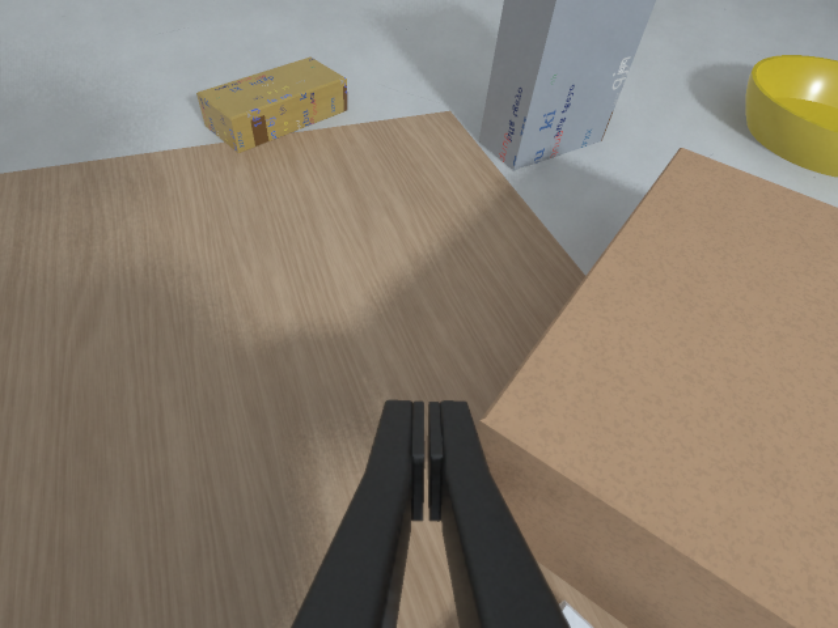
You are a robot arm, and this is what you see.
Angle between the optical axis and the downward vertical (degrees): 40 degrees
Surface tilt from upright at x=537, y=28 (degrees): 0 degrees
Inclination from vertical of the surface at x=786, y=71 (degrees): 18 degrees
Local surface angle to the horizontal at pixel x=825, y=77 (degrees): 70 degrees
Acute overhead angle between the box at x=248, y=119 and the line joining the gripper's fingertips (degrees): 45 degrees
